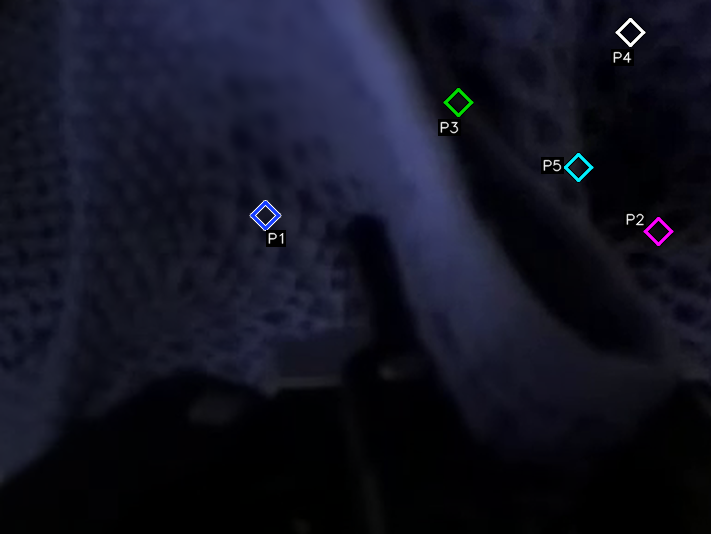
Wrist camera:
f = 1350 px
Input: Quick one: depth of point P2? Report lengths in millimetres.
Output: Somewhere near 151 millimeters.
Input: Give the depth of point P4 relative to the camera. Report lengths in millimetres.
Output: Maybe 143 millimeters.
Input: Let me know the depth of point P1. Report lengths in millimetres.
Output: Maybe 147 millimeters.
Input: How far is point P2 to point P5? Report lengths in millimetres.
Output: 15 millimeters
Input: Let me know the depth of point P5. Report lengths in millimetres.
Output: 142 millimeters or so.
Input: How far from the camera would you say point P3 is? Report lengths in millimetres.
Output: Roughly 138 millimeters from the viewpoint.
